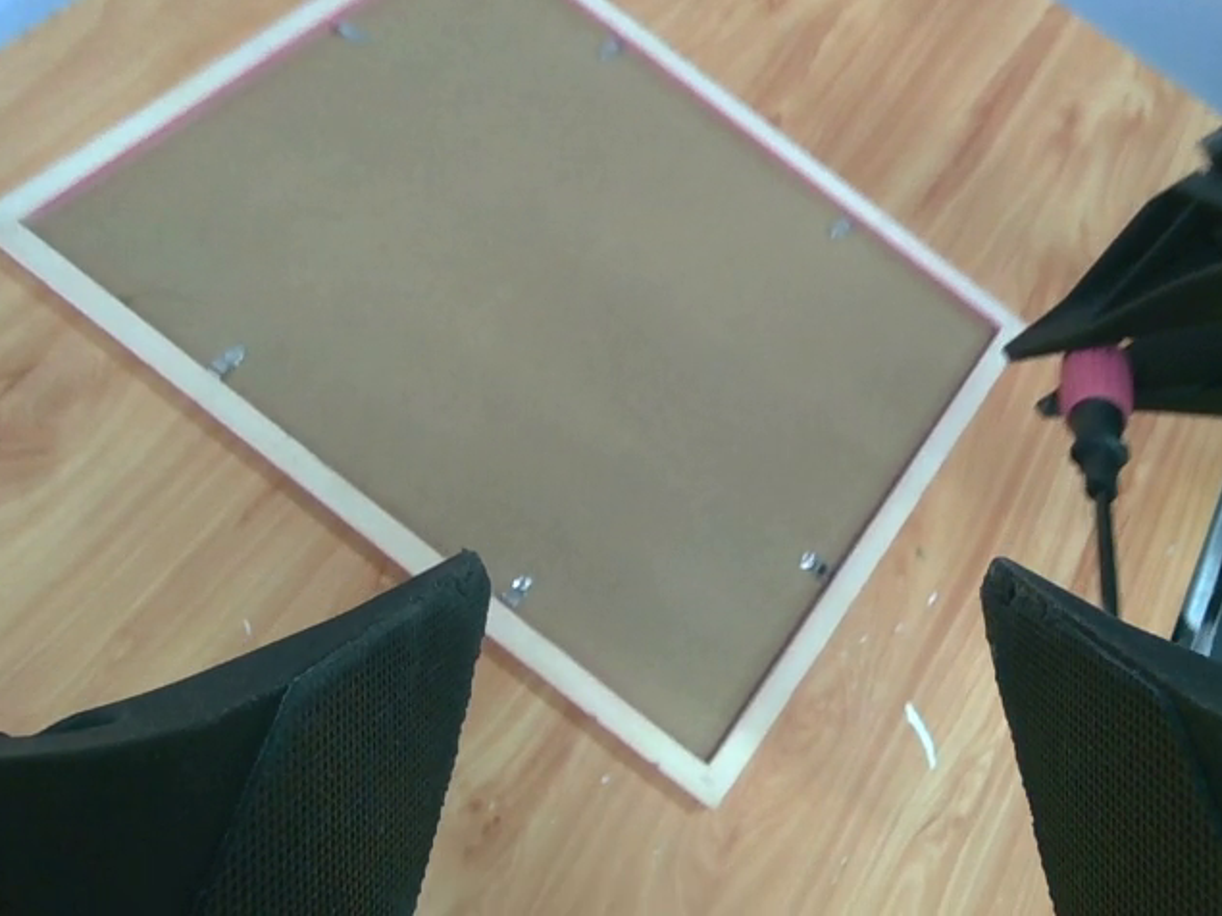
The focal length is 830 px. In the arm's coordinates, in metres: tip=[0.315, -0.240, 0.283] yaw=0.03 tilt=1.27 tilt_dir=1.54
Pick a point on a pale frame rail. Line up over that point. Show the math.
Pale frame rail: at (703, 776)
Spot straight below the gripper: (614, 708)
Offset right in the image ≈ 0.043 m
Offset up in the image ≈ -0.028 m
Image right, in the arm's axes = (cos(yaw), sin(yaw)) = (cos(0.03), sin(0.03)) = (1.000, 0.030)
Image up, in the arm's axes = (-sin(yaw), cos(yaw)) = (-0.030, 1.000)
Move = offset right × image right + offset up × image up = 0.043 × (1.000, 0.030) + (-0.028) × (-0.030, 1.000) = (0.044, -0.027) m
Target = tip + move = (0.315, -0.240) + (0.044, -0.027) = (0.359, -0.267) m
Length of the move = √(0.044² + (-0.027)²) = 0.052 m
Lined up before moving (within 0.02 m)? 0.052 ≥ 0.02, so no
